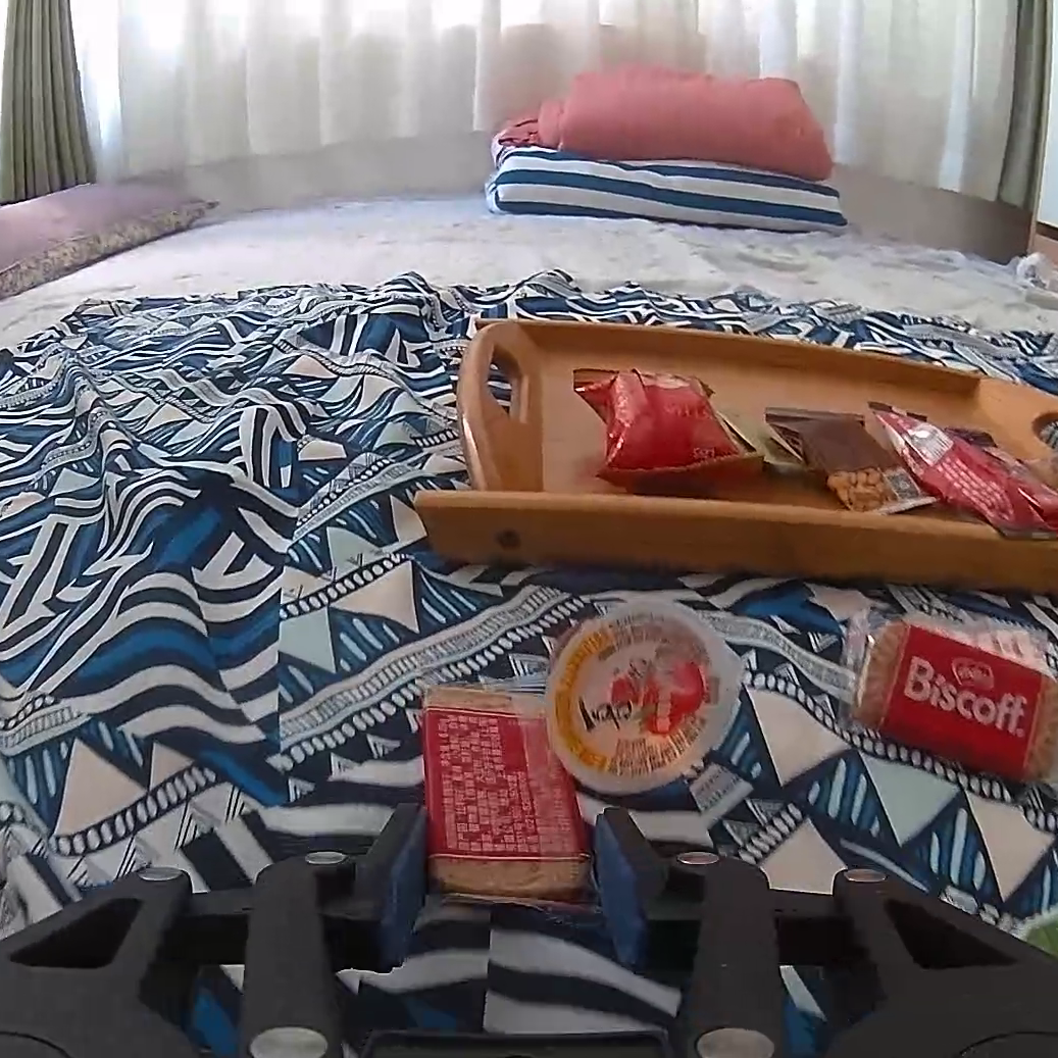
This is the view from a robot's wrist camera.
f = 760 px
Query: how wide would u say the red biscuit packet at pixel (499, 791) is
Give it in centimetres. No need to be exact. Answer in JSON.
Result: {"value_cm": 3}
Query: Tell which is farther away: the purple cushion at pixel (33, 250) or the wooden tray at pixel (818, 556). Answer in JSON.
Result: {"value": "purple cushion"}
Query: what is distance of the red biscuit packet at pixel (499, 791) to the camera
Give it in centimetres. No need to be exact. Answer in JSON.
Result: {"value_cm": 15}
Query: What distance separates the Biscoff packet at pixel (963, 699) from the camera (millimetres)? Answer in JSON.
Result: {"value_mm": 189}
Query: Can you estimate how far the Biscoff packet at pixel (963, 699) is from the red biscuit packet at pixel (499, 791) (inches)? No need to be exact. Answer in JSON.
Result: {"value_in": 5}
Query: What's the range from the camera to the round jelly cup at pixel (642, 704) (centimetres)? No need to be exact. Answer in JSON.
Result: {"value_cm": 18}
